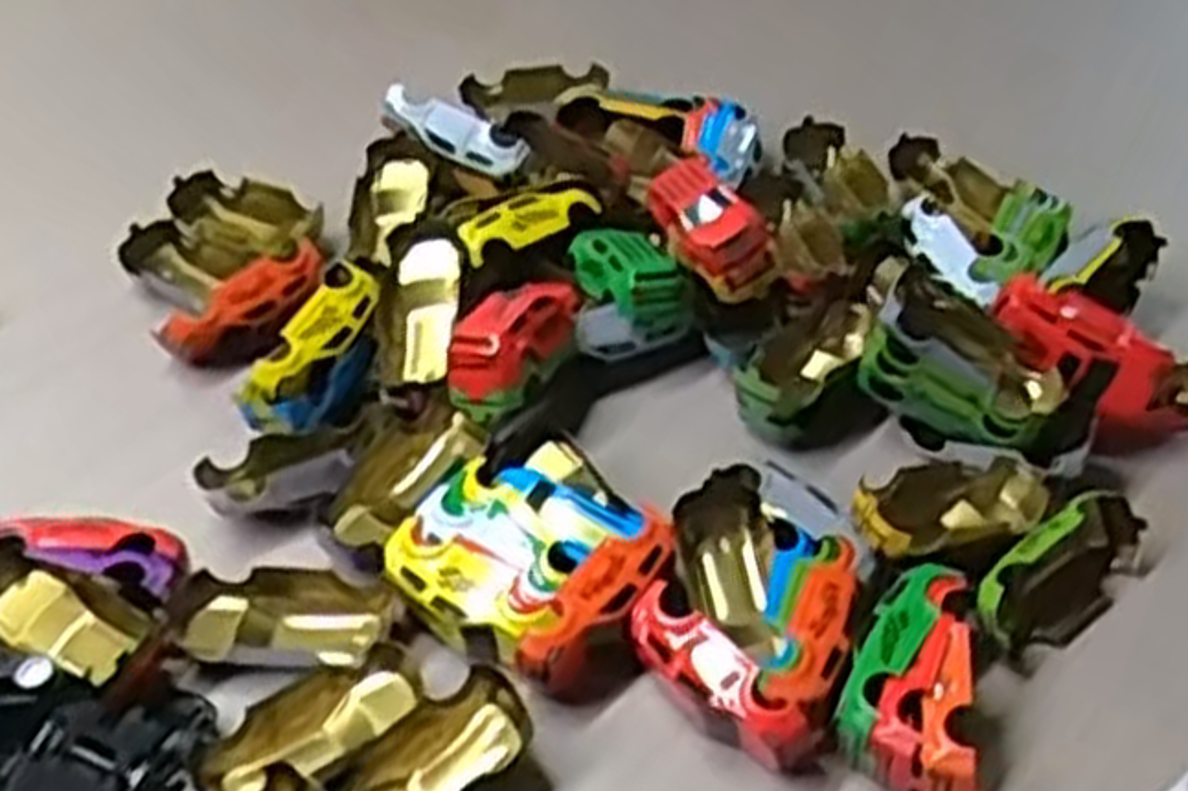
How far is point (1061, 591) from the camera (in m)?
0.440
